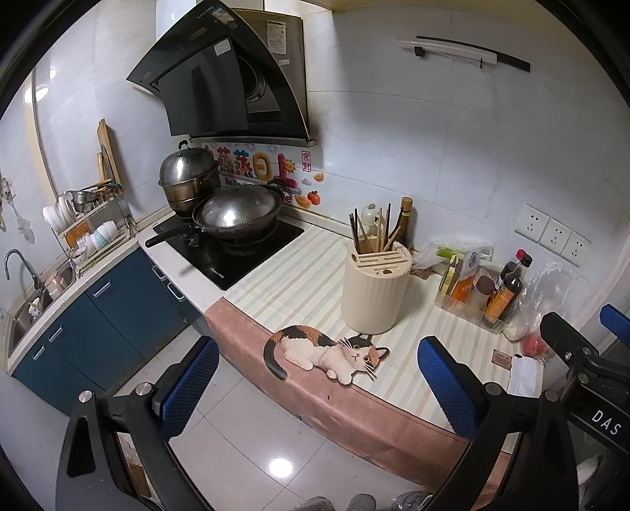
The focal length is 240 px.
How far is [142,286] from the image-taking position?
106.2cm

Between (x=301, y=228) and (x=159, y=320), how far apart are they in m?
1.08

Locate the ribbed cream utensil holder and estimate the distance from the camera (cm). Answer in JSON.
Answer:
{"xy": [375, 289], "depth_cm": 47.3}

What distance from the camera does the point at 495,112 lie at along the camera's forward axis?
360 millimetres

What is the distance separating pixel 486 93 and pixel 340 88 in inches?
16.33

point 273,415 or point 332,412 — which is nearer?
point 332,412

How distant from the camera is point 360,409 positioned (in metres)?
0.44

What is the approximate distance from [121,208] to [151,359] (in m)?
0.99

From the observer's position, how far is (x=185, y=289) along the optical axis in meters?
0.71

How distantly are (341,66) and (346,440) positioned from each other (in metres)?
1.03

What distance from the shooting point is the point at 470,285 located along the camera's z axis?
1.919 ft

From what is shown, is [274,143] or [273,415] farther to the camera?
[273,415]

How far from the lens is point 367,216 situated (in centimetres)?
71.3

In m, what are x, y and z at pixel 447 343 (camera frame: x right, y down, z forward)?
(0.342, 0.201, 0.541)

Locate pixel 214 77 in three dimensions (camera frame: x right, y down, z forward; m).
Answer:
(-0.305, -0.569, 0.506)

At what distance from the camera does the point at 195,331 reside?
4.775 ft

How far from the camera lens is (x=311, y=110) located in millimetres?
672

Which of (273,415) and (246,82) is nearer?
(246,82)
